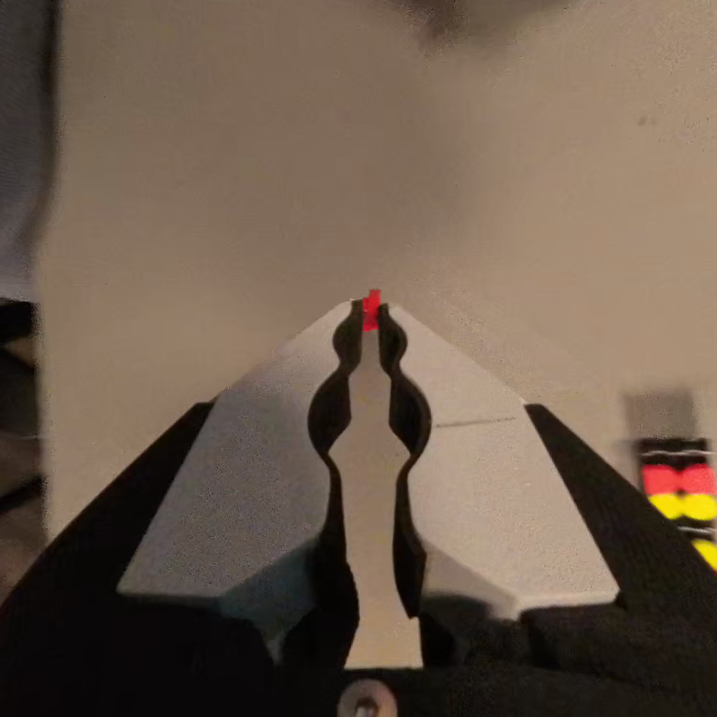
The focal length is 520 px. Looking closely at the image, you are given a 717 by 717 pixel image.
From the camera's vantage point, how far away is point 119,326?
0.734 ft

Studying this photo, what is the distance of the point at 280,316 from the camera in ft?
0.622

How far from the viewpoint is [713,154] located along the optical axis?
0.124 meters

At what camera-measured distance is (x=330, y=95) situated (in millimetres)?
159

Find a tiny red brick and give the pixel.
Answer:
(370, 309)

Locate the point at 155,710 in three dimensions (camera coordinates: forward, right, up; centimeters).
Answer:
(5.1, -1.9, -3.4)

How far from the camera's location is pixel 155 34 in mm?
178

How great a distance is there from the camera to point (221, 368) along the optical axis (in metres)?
0.208

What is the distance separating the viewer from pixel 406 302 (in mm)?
168

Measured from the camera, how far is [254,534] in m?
0.073

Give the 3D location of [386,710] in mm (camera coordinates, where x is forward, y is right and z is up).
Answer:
(52, 3, -35)
